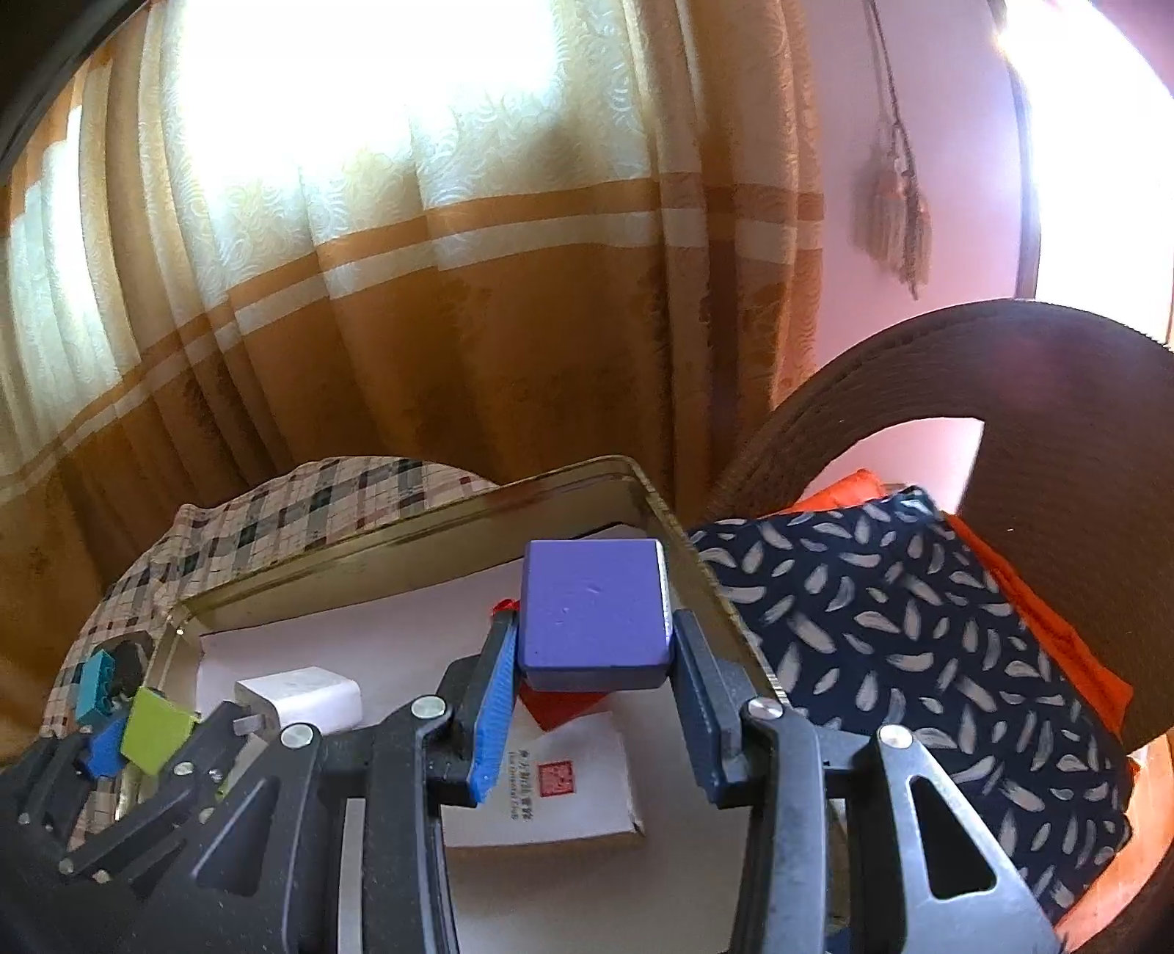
Operator: Where in the image can you see the purple block?
Robot: [594, 609]
